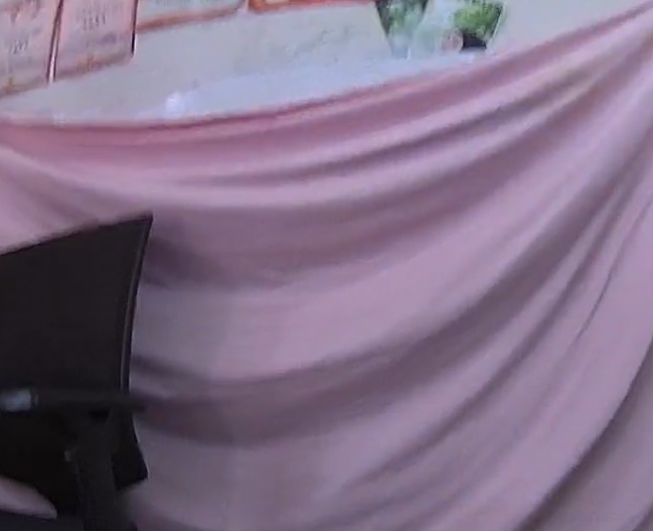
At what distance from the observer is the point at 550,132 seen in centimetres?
104.8

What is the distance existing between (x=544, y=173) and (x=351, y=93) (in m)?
0.371

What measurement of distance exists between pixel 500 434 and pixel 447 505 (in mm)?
148

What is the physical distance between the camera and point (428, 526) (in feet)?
3.084

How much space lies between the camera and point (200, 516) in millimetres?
977

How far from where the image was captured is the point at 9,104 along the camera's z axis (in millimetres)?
1267

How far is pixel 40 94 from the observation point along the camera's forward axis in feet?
4.123

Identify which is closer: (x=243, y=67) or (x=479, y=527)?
(x=479, y=527)

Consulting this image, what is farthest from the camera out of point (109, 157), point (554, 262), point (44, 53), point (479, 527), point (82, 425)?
point (44, 53)

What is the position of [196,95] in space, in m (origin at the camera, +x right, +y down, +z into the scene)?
(-0.260, -0.345, 1.190)

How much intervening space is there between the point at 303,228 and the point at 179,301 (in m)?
0.253

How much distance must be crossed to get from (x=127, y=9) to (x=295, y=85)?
46.5cm

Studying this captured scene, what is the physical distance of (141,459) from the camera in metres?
0.857

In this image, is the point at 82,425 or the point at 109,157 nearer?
the point at 82,425

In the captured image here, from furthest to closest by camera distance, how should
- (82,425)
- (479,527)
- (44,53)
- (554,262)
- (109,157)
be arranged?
(44,53) → (109,157) → (554,262) → (479,527) → (82,425)

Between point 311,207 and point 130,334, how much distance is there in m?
0.368

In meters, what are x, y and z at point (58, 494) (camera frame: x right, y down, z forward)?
(-0.485, 0.378, 0.969)

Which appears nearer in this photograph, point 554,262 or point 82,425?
point 82,425

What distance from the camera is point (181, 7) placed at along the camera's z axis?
1244mm

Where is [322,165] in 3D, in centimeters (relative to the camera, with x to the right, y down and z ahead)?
(-0.9, -17.4, 106.7)

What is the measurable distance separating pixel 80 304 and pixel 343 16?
0.739 metres

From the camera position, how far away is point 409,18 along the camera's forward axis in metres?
1.169

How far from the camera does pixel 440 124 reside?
1.059 meters
